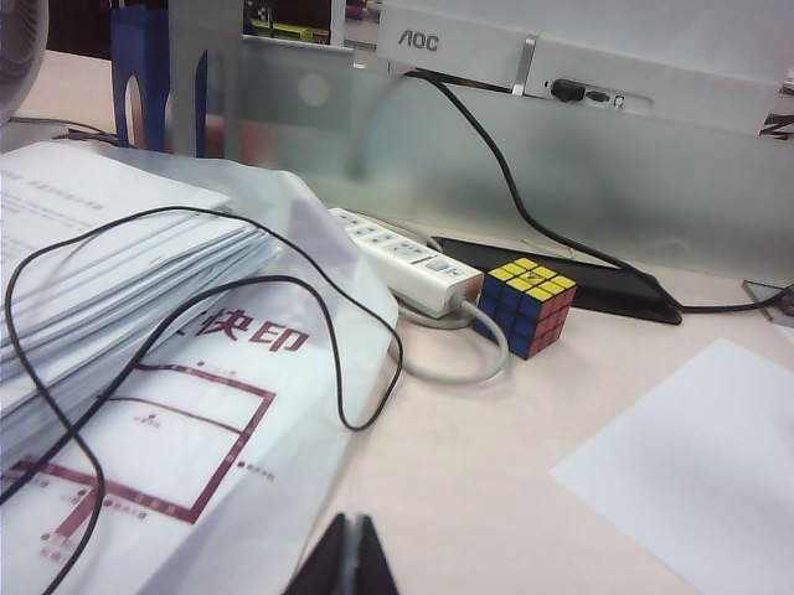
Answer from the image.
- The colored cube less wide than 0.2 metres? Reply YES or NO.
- YES
